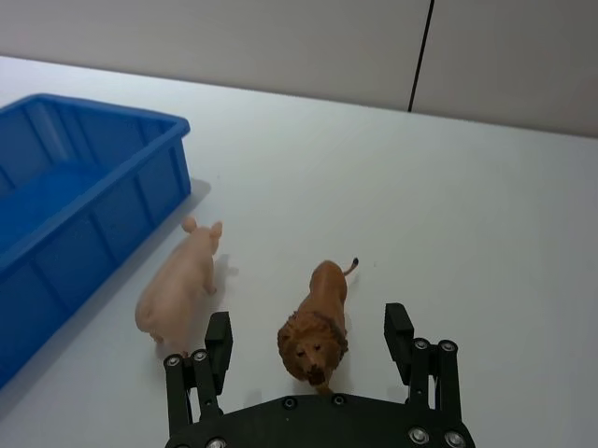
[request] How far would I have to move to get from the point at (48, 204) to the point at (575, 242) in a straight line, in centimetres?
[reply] Approximately 46.2 cm.
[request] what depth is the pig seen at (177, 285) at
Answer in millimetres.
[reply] Approximately 219 mm.
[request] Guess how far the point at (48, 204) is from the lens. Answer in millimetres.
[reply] About 336 mm from the camera.
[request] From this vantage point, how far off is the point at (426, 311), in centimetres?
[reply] Looks like 25.5 cm.
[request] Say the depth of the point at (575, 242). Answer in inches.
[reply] Somewhere near 11.9 in.
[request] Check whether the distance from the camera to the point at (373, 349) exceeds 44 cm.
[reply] no
